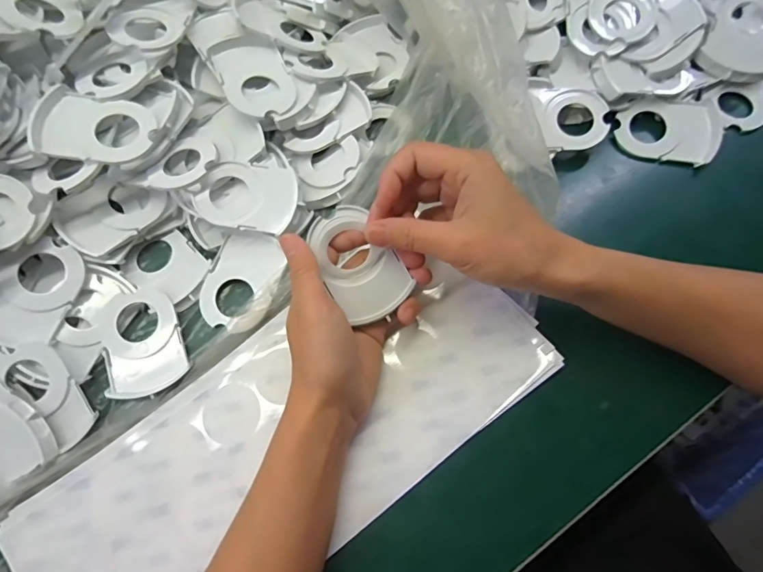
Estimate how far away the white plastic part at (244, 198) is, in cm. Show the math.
Opposite edges: (191, 196), (296, 207)
Real size ≈ 8.1 cm
Size in pixels = √((296 − 191)² + (207 − 196)²) = 106 px
Focal length ≈ 440 px
Depth = focal length × real size ÷ size in pixels = 440 × 8.1 ÷ 106 = 33.6 cm
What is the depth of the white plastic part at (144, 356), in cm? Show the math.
Opposite edges: (144, 288), (144, 397)
Real size ≈ 8.0 cm
Size in pixels = 397 − 288 = 109 px
Depth = focal length × real size ÷ size in pixels = 440 × 8.0 ÷ 109 = 32.3 cm
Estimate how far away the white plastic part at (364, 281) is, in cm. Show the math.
Opposite edges: (320, 217), (386, 316)
Real size ≈ 7.9 cm
Size in pixels = √((386 − 320)² + (316 − 217)²) = 119 px
Depth = focal length × real size ÷ size in pixels = 440 × 7.9 ÷ 119 = 29.2 cm
